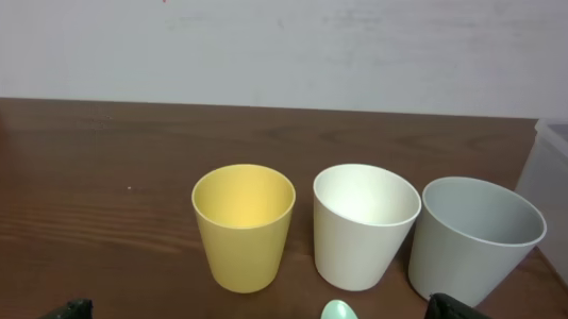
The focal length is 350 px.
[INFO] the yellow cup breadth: 66 mm
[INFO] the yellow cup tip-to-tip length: 101 mm
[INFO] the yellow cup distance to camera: 293 mm
